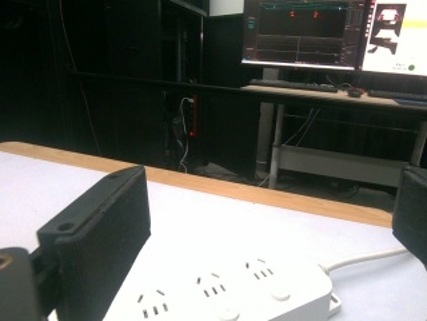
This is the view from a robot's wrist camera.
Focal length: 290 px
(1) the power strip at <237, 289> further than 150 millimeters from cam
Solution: Yes.
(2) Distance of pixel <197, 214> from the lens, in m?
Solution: Looks like 0.378 meters.
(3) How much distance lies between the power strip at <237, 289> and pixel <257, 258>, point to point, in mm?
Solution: 42 millimeters or so.
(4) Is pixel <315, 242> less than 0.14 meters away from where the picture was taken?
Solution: No.
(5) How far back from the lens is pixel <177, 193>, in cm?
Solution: About 43.7 centimeters from the camera.
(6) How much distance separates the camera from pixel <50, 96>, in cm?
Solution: Roughly 137.4 centimeters from the viewpoint.
